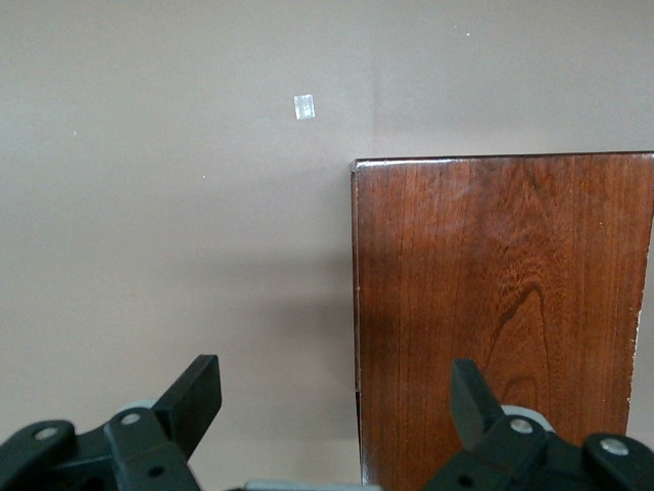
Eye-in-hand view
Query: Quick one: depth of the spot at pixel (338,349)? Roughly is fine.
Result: 59 cm
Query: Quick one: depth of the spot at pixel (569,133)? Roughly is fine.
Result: 52 cm
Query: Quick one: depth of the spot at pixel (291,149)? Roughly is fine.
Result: 53 cm
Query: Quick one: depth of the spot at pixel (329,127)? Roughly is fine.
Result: 53 cm
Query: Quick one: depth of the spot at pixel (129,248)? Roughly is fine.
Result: 56 cm
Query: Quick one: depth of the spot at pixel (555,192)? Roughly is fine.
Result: 33 cm
